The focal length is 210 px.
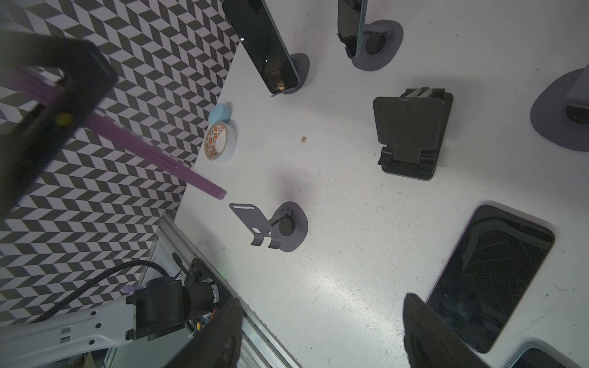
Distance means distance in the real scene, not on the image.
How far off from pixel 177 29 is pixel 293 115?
34.9 cm

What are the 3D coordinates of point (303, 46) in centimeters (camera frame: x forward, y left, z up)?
(42.9, 2.8, 29.3)

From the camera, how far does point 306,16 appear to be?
0.44m

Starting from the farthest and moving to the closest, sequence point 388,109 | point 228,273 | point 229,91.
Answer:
point 229,91 > point 228,273 > point 388,109

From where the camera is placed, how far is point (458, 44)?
0.29 metres

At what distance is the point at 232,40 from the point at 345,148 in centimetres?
50.1

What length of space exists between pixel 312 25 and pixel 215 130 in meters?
0.31

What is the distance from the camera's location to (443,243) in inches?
10.32

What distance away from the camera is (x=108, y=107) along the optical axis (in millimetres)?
431

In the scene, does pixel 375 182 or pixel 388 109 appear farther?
pixel 375 182

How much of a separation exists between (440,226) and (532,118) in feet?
0.51

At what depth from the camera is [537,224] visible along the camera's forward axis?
22.3cm

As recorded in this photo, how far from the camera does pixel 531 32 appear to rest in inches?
9.84

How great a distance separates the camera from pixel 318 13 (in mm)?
421

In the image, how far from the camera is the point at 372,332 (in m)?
0.29

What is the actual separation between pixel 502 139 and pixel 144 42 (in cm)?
66.2

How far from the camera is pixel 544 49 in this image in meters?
0.24

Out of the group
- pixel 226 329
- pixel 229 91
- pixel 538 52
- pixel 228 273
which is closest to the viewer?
pixel 226 329

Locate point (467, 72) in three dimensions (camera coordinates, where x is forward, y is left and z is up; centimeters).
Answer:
(27.7, -20.2, 15.6)

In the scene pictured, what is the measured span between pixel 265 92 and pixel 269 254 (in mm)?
333

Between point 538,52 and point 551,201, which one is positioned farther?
point 538,52

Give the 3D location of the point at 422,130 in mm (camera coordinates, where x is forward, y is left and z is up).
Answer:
(223, -114, 66)
